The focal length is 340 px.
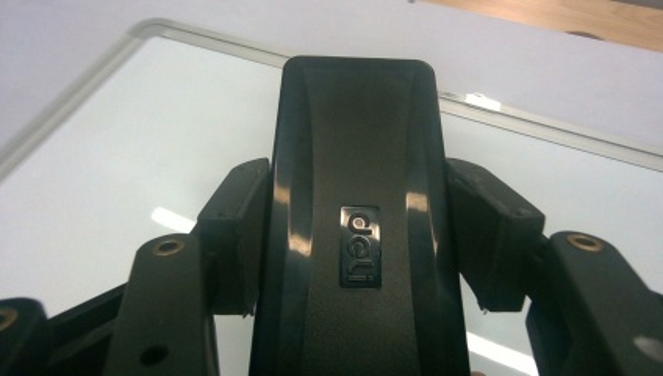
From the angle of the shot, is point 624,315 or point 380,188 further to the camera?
point 380,188

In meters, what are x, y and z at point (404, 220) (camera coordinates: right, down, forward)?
(0.018, 0.008, 0.082)

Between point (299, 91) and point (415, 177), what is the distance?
40 millimetres

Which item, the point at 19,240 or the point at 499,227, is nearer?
the point at 499,227

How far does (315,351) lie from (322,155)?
1.81 inches

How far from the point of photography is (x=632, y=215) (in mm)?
179

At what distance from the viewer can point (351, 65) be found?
9.8cm

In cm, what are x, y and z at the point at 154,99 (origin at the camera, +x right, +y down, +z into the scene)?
(-11.3, -5.7, 21.6)

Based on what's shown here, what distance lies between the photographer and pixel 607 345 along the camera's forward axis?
0.151 ft

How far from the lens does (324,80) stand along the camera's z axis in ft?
0.314

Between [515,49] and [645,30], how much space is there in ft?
0.396

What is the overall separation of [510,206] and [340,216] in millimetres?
38

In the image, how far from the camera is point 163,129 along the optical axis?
0.669 feet

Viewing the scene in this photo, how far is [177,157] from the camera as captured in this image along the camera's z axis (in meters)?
0.193

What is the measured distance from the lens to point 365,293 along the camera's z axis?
7.5cm

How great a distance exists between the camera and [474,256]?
7.9cm

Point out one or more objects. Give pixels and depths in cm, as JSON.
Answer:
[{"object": "whiteboard", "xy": [118, 157], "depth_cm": 19.3}]

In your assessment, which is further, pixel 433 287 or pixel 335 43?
pixel 335 43
